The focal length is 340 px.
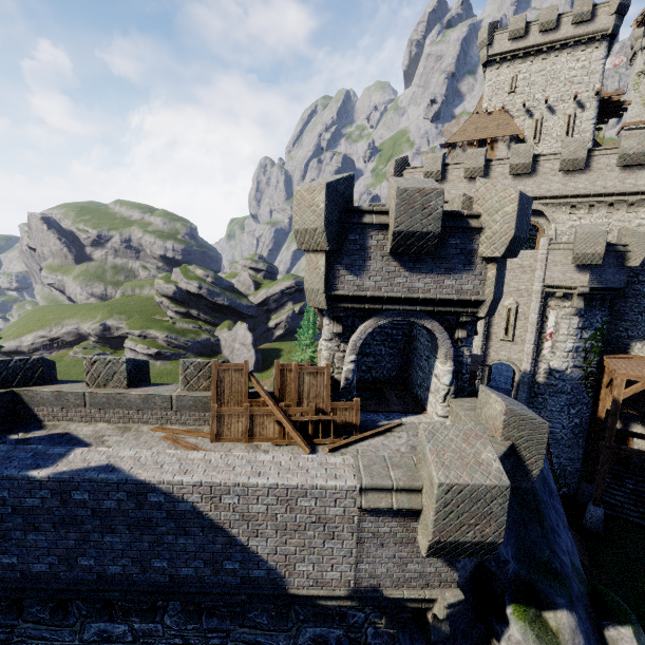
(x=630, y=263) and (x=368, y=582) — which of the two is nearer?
(x=368, y=582)

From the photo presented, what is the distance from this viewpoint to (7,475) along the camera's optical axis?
6.65 m

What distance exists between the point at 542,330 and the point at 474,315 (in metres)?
14.2

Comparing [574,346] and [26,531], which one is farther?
[574,346]

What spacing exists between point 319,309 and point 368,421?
4.14m

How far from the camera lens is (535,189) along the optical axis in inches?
923

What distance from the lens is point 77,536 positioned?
271 inches

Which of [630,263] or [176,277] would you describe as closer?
[630,263]

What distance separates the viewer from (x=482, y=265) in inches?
397

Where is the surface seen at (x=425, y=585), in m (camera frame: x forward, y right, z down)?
(7.20, 2.20, 5.58)

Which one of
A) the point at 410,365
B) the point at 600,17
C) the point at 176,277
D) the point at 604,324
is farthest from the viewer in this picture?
the point at 176,277

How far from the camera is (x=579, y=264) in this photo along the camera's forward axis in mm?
19590

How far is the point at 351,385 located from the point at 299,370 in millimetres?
1827

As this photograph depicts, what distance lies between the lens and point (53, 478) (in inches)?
262

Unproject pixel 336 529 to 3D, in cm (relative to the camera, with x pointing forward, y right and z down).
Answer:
(686, 28, 418)

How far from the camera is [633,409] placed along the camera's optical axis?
71.9ft

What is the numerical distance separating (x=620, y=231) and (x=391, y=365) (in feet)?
57.3

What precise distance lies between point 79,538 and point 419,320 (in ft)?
32.3

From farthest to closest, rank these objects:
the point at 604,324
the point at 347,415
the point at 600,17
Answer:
the point at 600,17 → the point at 604,324 → the point at 347,415

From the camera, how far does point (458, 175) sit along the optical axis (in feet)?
84.4

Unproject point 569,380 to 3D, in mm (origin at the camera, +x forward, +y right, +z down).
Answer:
(21220, 15587, 3659)

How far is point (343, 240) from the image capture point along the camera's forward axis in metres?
9.94

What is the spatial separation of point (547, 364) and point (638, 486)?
10585 millimetres
